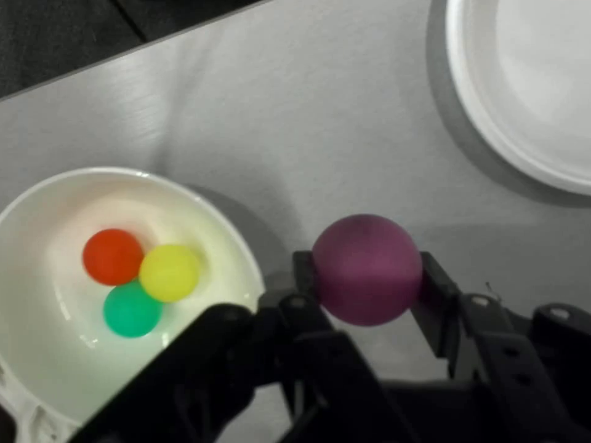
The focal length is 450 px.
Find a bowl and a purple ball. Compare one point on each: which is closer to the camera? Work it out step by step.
Bowl: at (24, 290), depth: about 30.4 cm
Purple ball: at (368, 269), depth: about 14.7 cm
Compare the depths: 14.7 < 30.4
Closer to the camera: purple ball
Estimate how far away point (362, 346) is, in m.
0.357
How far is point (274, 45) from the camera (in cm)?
30.4
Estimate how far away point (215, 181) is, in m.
0.329
